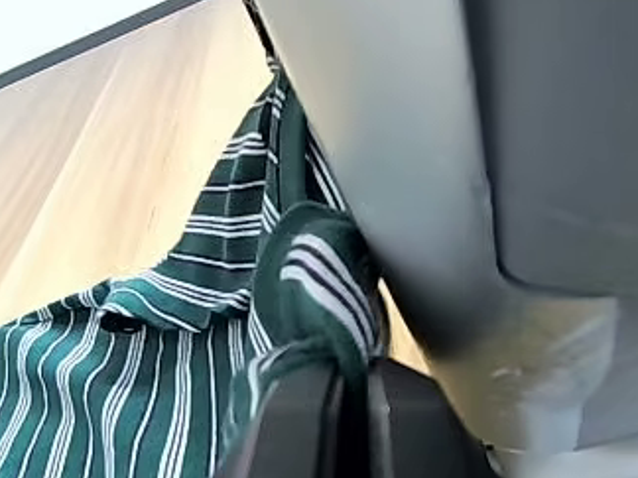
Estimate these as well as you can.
From where the camera sits, does pixel (575, 408) lie nearer than pixel (14, 323)? Reply YES or NO. Answer: YES.
Along the viewing direction, how far away is pixel (24, 370) (cm)? A rough figure will do. Answer: 32
Less than 20 cm from the camera: is that where pixel (585, 372) is? Reply YES or NO. Answer: YES.
From the viewpoint of this shot, is pixel (182, 341) under 70 cm away? Reply YES or NO. Answer: YES.
which is deeper pixel (18, 461) or pixel (406, 199) Answer: pixel (18, 461)
Q: distance between pixel (585, 372) and pixel (24, 370) (cm)? A rough figure will do. Answer: 30
